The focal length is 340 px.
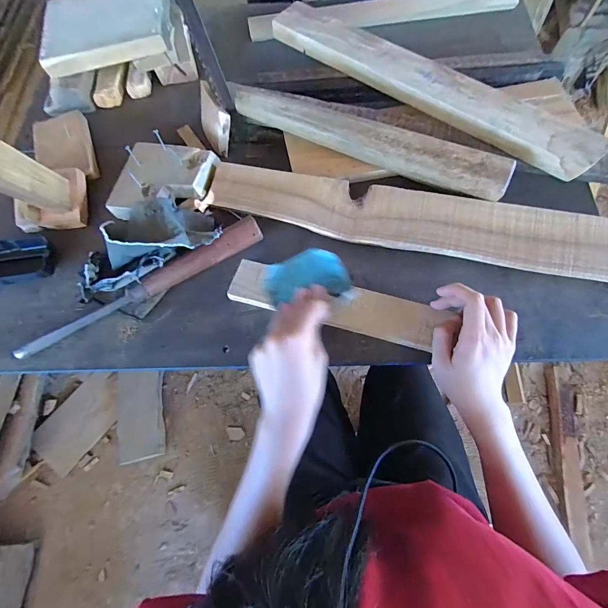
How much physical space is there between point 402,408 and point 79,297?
53.3 cm

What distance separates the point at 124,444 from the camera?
1.03 meters

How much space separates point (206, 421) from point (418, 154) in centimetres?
98.1

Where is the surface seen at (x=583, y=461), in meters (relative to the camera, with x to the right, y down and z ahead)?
(0.825, 0.462, 0.910)

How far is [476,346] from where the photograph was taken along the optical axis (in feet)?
0.98

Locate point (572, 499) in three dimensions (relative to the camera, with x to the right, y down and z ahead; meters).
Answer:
(0.767, 0.557, 0.880)

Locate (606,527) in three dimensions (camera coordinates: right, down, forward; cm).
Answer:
(85.2, 62.8, 85.7)

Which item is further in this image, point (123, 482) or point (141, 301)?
point (123, 482)

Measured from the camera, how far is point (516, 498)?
0.30m

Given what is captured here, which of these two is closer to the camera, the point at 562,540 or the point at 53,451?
the point at 562,540

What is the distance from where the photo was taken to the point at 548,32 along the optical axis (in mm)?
1099

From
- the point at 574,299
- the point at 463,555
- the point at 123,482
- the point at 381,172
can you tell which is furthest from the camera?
the point at 123,482

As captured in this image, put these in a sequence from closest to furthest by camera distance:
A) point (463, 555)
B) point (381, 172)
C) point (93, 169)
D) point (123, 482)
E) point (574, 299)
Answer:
1. point (463, 555)
2. point (574, 299)
3. point (381, 172)
4. point (93, 169)
5. point (123, 482)

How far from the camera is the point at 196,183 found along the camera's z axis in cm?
42.8

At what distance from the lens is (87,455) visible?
3.549 ft

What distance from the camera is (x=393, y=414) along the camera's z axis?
2.065ft

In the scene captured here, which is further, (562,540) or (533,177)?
(533,177)

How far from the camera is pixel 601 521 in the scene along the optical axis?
863mm

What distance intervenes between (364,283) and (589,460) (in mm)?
1054

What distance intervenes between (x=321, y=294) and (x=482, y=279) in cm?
18.2

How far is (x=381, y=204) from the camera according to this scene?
398 millimetres

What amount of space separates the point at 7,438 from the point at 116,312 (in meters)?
0.95

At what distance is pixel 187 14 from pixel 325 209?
0.732ft
